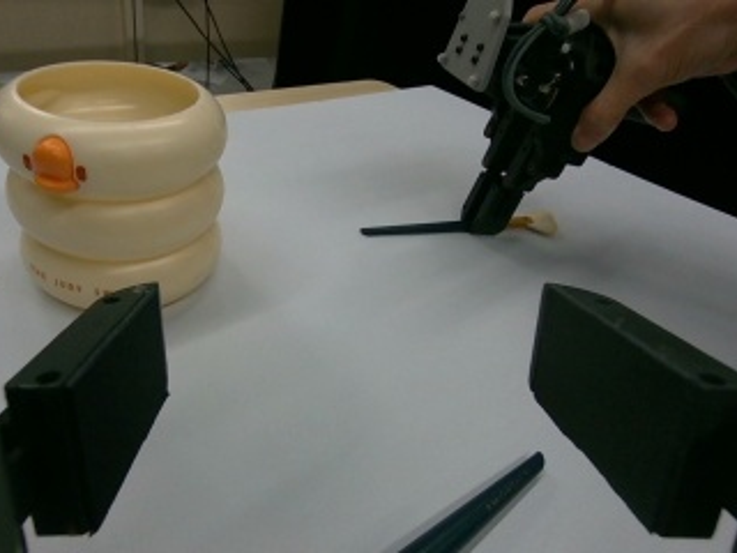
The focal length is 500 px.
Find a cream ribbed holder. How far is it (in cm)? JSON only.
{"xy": [109, 127], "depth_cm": 19.5}
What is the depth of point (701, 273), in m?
0.375
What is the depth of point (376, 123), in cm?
53.0
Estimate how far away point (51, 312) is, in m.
0.244
